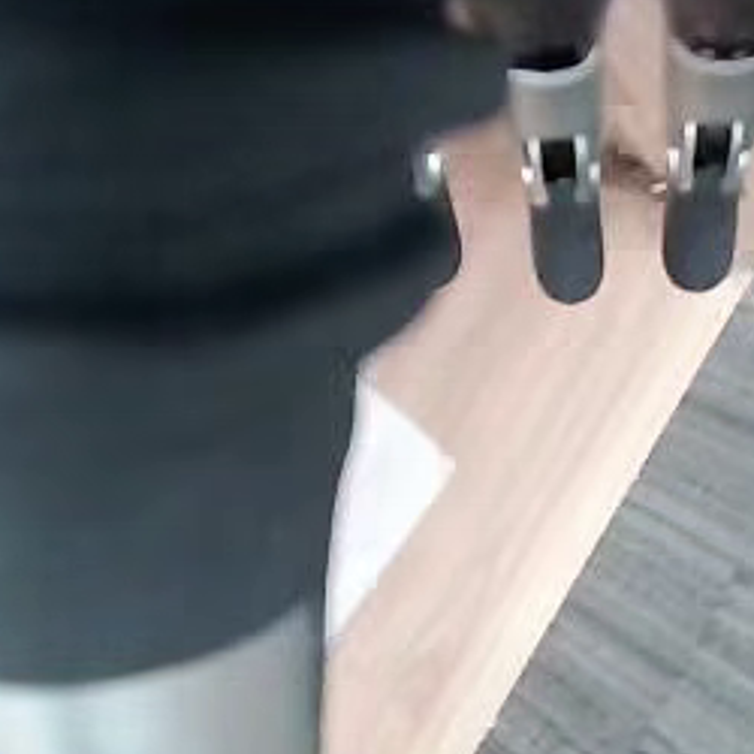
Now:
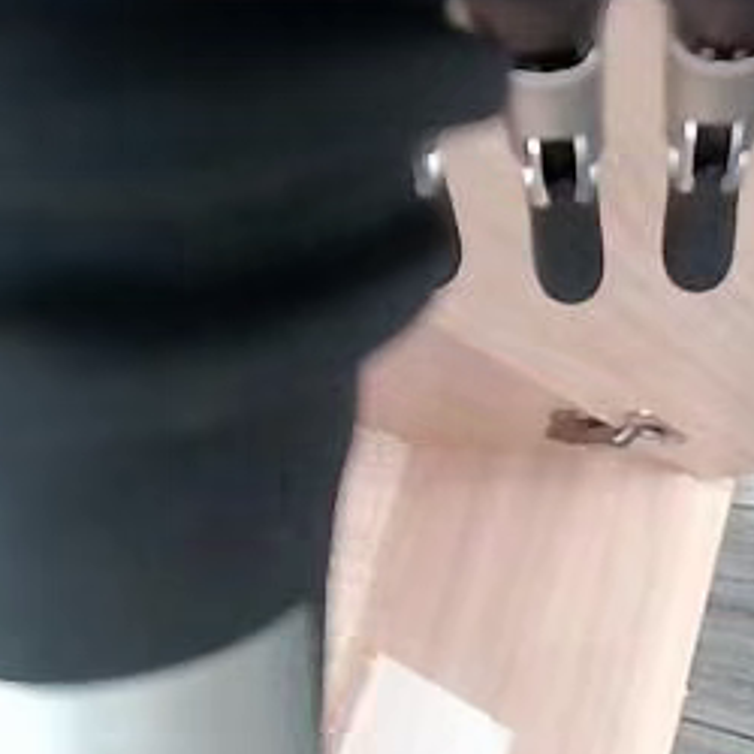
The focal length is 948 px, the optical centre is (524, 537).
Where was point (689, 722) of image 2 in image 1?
[632, 505]
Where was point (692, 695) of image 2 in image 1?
[642, 481]
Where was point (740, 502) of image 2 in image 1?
[748, 305]
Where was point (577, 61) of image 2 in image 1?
on the gripper
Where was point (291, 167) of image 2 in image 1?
on the gripper
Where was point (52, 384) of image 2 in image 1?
on the gripper
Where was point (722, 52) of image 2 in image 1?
on the gripper
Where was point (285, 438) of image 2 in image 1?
on the gripper
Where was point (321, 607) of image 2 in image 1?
on the gripper
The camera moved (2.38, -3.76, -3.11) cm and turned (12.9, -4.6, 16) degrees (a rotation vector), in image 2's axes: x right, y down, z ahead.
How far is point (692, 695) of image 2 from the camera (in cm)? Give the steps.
Match in image 1: (642, 481)
Lens distortion: small
Corrected for the turn = (642, 481) rotated by (-12.9, 4.6, -16) degrees = (730, 652)
Parallax in y = 652 − 695 = -43 px
Pixels from centre = 652 − 537 = 115 px
Depth = (focal length × move down − pixels from centre × move ahead) / parallax = (948 × (-3.76) − 115 × (-3.11)) / (-43) = (-3564.48 − (-357.65)) / (-43) = -3206.83 / (-43) = 74.6 cm
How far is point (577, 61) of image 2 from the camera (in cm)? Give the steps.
Match in image 1: it moves with the camera, so can't triangulate
Depth ≈ 13.6 cm
